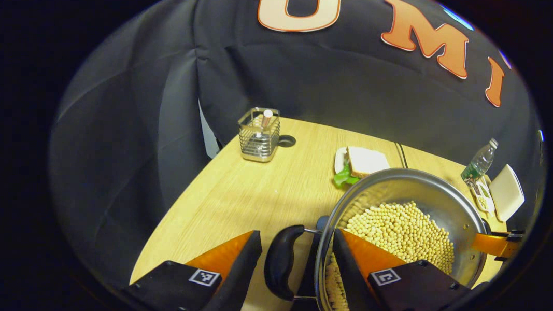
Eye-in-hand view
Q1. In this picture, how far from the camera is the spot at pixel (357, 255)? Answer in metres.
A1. 0.089

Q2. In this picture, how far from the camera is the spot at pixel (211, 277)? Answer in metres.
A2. 0.064

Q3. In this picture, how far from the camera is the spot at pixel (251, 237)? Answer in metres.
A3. 0.137

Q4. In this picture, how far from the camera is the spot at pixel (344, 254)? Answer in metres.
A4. 0.098

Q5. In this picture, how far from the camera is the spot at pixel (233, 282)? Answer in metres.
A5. 0.069

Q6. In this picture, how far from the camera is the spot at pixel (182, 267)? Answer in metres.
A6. 0.067

